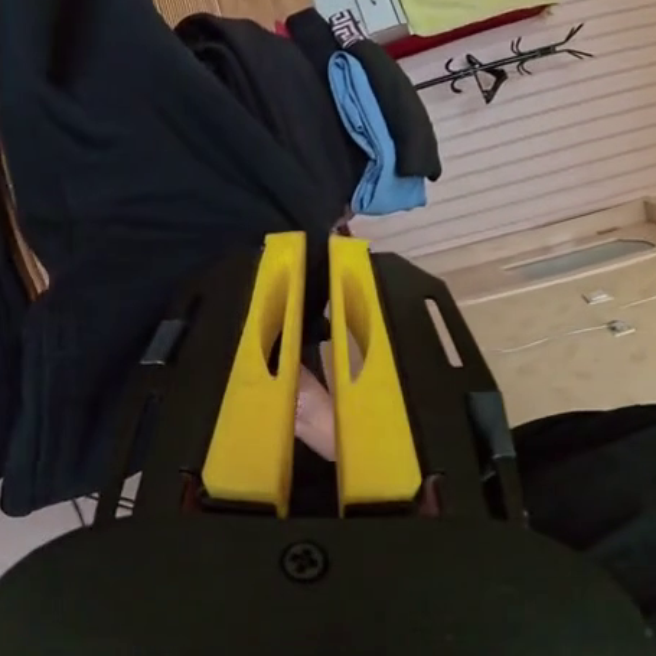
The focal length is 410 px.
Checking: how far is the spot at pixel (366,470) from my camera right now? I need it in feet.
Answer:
Around 0.2 feet
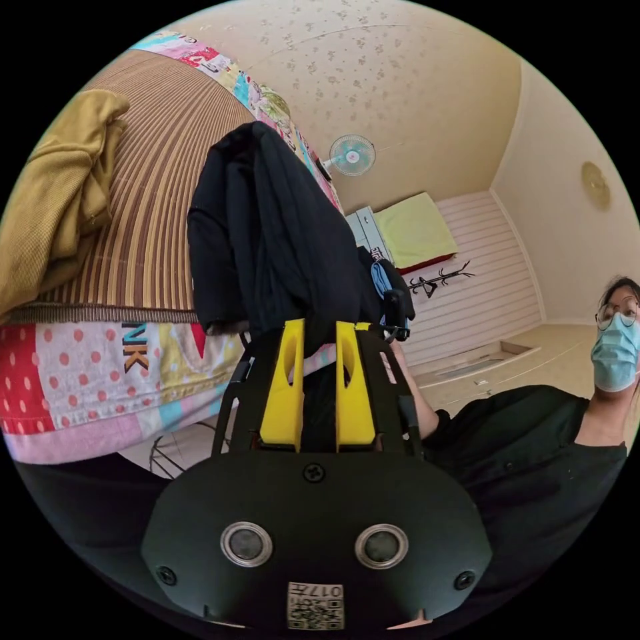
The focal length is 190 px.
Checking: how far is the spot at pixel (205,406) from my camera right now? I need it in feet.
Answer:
Around 0.7 feet
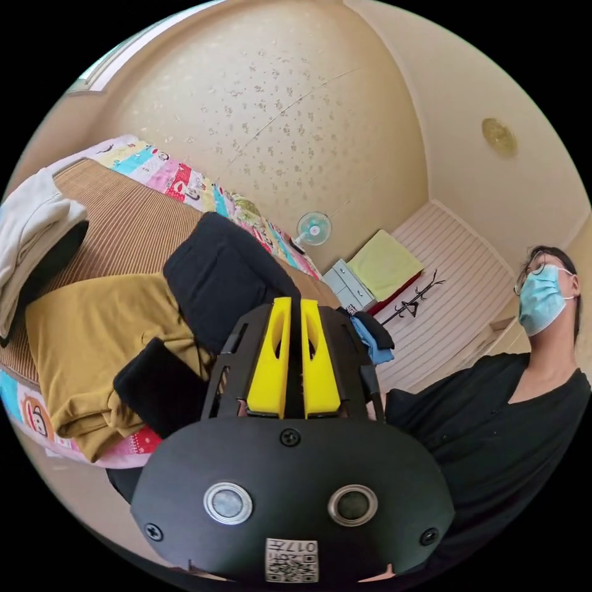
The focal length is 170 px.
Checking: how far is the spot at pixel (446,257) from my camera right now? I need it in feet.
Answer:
Around 7.7 feet
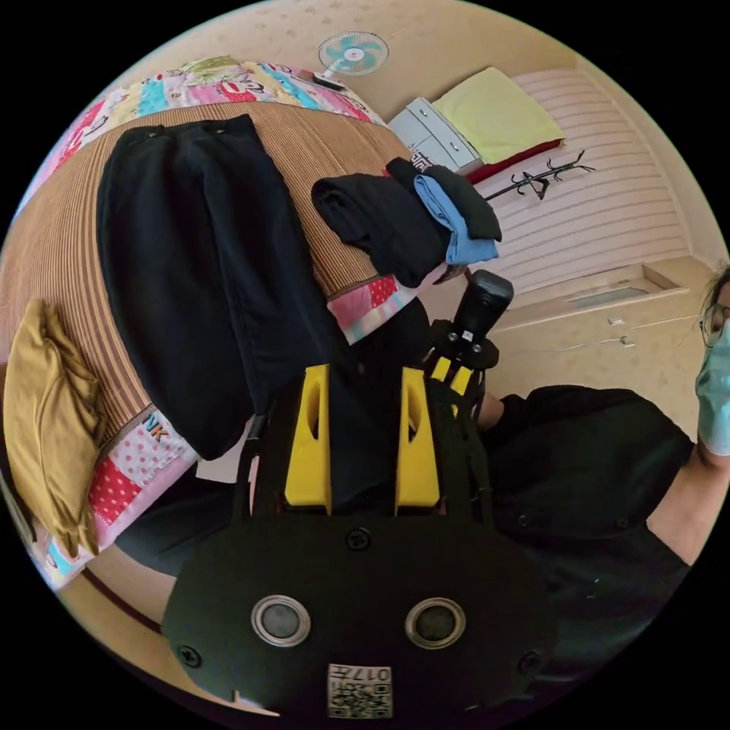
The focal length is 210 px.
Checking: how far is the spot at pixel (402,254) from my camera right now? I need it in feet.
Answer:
Around 1.5 feet
